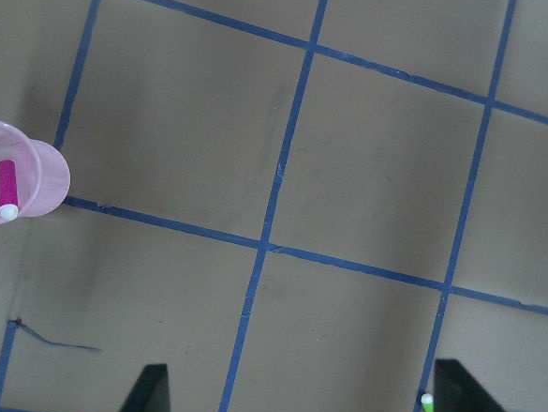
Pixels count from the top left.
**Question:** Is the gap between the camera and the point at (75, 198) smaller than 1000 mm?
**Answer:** Yes.

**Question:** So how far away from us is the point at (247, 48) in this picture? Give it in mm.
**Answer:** Around 503 mm.

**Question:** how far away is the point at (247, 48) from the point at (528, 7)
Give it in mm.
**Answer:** Around 367 mm.

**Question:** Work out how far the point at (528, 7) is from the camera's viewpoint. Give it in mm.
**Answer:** Around 562 mm.

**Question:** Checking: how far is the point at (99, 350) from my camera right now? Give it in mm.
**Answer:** Around 478 mm.

